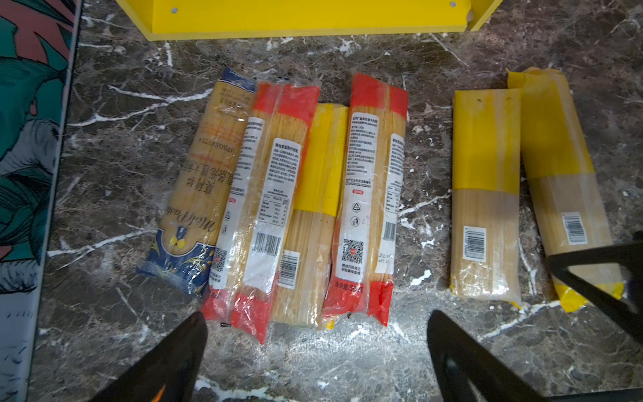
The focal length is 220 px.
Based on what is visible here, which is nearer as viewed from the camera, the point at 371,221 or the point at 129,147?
the point at 371,221

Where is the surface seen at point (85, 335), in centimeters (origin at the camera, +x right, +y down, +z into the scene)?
(-27.2, 15.7, 26.7)

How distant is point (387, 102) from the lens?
0.29 meters

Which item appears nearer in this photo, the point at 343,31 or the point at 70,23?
the point at 343,31

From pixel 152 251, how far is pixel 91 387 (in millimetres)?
162

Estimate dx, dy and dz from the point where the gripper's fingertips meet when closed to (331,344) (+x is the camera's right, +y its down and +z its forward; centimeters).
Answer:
(1.9, 12.1, 18.0)

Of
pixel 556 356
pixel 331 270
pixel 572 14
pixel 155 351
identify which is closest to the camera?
pixel 155 351

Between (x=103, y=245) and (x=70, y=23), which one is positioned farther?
(x=70, y=23)

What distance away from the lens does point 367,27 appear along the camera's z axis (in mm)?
345

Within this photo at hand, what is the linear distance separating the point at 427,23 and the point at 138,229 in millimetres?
499

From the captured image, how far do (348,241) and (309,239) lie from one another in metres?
0.04

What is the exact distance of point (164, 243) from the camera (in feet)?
0.84

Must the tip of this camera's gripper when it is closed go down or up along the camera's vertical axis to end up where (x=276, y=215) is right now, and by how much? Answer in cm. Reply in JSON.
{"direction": "up", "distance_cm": 2.8}

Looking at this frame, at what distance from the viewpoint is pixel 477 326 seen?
0.934ft

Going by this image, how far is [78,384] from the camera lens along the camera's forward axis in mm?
258

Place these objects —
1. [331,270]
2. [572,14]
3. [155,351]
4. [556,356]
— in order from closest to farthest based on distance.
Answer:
[155,351] < [331,270] < [556,356] < [572,14]

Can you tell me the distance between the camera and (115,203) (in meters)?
0.29

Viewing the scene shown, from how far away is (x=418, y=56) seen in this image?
34.9 centimetres

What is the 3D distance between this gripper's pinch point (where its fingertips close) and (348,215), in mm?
172

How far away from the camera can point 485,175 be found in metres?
0.29

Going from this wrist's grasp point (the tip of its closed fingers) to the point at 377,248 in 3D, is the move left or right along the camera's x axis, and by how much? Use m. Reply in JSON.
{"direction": "right", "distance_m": 0.071}

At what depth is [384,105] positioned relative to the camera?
28.8 centimetres

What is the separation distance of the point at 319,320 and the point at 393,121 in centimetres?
24.0

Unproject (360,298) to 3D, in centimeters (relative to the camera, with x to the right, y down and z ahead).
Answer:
(4.9, 10.6, 24.6)

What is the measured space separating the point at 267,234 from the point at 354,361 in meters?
0.18

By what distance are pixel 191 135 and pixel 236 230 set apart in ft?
0.51

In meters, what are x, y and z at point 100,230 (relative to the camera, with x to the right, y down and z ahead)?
(-0.274, 0.043, 0.287)
